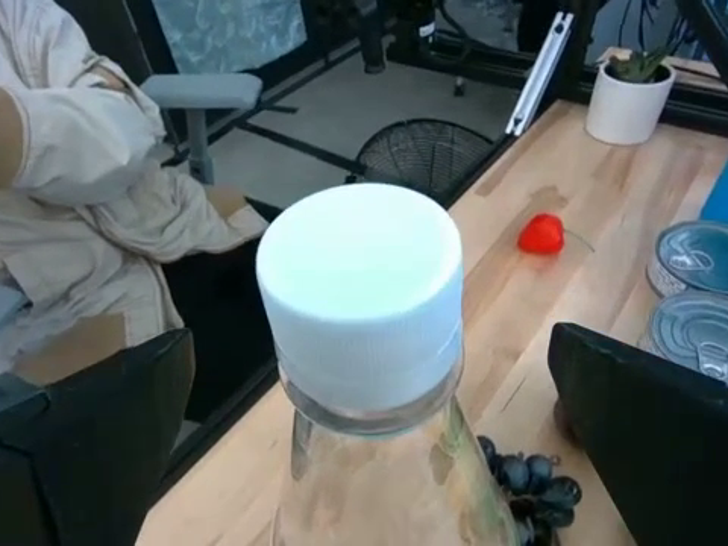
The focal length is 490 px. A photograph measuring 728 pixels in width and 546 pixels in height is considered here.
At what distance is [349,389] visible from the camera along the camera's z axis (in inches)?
2.76

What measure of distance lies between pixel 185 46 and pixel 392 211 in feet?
7.655

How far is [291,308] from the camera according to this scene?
65 millimetres

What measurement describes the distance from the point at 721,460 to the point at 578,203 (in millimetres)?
489

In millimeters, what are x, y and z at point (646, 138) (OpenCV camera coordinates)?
(328, -156, 587)

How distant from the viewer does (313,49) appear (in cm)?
273.6

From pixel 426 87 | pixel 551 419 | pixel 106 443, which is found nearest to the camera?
pixel 106 443

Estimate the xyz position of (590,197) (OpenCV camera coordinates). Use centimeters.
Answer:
(23.4, -7.8, 52.3)

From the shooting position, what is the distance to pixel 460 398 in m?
0.374

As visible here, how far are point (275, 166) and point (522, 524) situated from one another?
200.5 cm

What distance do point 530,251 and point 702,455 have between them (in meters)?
0.412

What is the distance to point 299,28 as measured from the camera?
101.84 inches

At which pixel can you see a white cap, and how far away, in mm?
(363, 281), 66 mm

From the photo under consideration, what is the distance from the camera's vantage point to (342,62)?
284.6 centimetres

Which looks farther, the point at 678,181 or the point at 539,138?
the point at 539,138

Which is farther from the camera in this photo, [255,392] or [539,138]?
[539,138]

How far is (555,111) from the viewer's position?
65.0cm

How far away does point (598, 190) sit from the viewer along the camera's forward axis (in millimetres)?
532
